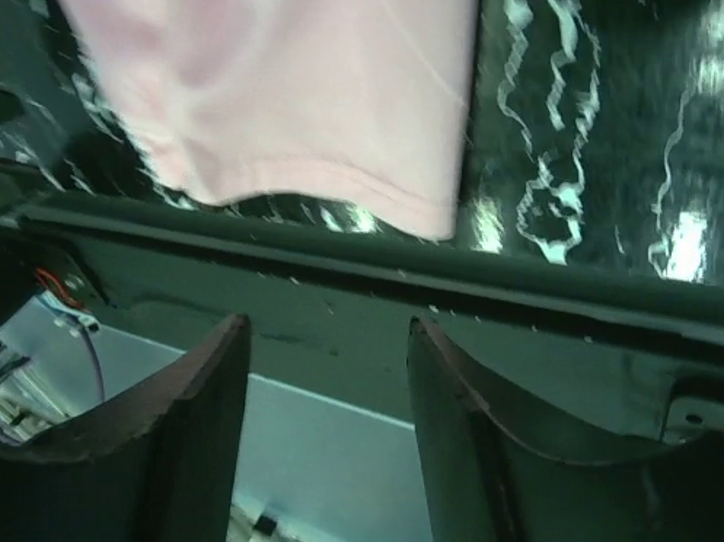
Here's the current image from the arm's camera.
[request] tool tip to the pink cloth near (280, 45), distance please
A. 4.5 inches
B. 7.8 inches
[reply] A. 4.5 inches
